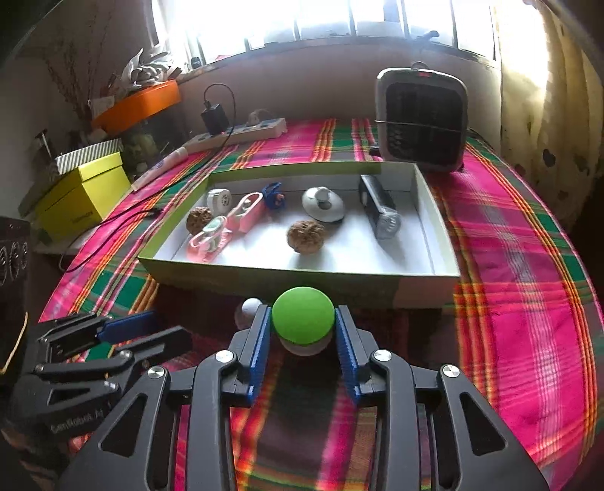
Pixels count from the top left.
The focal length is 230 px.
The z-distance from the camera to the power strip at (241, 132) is 17.0 in.
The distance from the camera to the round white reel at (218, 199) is 9.2 in.
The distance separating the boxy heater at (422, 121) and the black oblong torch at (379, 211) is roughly 6.0 in.
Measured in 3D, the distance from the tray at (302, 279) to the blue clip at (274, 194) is 4.8 in.
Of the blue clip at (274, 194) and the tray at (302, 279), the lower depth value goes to the tray.
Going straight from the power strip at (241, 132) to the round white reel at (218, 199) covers 11.1 in.
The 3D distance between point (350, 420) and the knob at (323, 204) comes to 6.6 in.
